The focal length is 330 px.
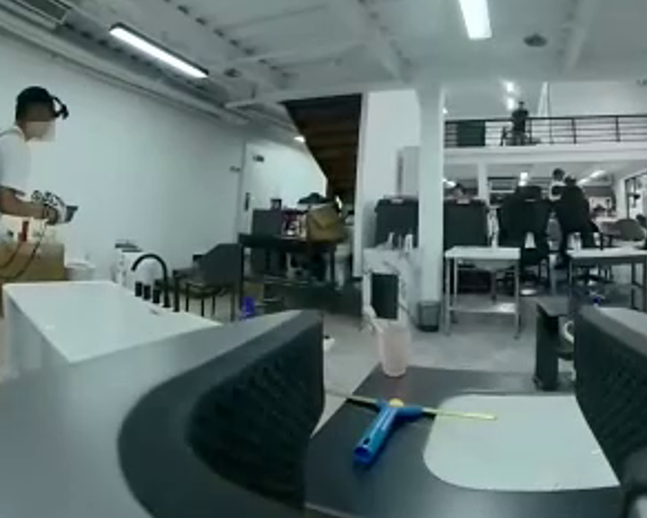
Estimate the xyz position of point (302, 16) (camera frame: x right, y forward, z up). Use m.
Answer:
(-0.369, 2.807, 2.271)

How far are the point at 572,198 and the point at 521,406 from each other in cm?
334.3

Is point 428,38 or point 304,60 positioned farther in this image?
point 304,60

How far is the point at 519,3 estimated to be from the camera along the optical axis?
192.6cm

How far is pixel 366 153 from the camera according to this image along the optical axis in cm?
424.4

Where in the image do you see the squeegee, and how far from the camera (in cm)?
(380, 426), 64.6 cm

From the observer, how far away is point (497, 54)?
9.516 feet

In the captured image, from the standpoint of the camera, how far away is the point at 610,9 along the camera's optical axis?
5.298 feet

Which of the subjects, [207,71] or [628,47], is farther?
[207,71]

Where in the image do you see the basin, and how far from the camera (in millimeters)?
(512, 441), 550 millimeters

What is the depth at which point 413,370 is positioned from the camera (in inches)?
34.96

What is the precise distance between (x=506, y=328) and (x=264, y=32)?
4.135 m

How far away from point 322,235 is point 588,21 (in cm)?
382.7

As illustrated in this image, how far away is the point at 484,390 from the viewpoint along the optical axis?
2.421 ft

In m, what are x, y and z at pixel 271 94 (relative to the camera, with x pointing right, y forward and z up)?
(-0.862, 4.601, 2.267)

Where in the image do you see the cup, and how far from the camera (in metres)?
(395, 350), 0.866 metres

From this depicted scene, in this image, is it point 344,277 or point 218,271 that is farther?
point 344,277

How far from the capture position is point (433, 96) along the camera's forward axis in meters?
3.446

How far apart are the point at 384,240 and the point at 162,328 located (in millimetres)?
2734

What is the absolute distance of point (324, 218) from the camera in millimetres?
4484
